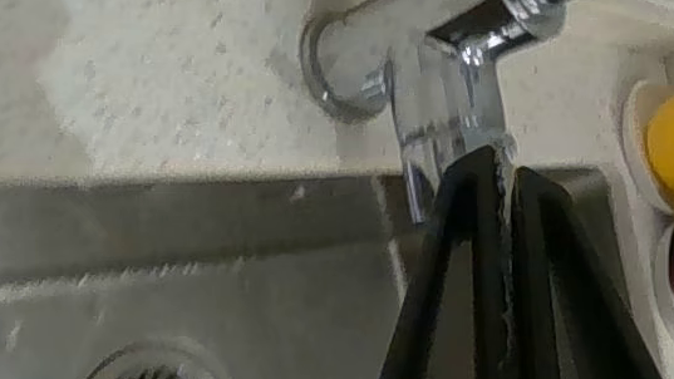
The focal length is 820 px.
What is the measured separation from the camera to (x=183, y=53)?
0.334m

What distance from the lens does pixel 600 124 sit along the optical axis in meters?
0.572

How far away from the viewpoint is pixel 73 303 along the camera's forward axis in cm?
50.9

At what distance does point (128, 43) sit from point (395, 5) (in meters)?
0.114

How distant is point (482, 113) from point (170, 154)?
0.416 ft

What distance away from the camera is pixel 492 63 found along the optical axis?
1.128 feet

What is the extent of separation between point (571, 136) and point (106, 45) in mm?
337

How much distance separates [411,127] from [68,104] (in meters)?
0.139

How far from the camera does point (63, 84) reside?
295mm

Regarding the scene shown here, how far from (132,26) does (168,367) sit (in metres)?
0.293

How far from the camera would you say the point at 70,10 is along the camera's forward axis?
30.5 cm

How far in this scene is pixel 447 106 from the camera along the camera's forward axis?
0.342 metres

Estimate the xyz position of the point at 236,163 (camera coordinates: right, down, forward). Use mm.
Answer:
(-40, -11, 342)

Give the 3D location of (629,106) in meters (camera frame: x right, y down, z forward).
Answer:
(0.219, -0.063, 0.595)

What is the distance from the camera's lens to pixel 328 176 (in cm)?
38.4

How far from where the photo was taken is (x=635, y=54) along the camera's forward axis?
627mm

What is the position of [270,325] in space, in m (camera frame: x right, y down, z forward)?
(-0.047, 0.099, 0.601)
